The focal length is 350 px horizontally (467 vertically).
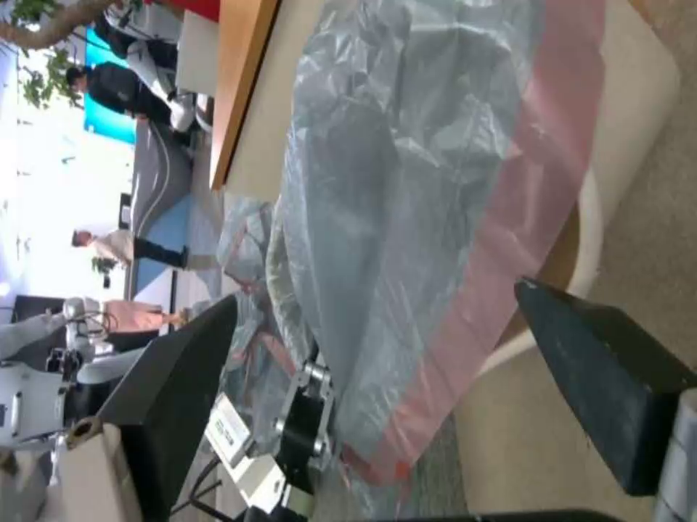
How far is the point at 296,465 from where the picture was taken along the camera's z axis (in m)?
0.259

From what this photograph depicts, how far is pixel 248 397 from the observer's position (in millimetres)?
958

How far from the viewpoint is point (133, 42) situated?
1669 mm

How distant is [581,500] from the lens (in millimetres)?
447
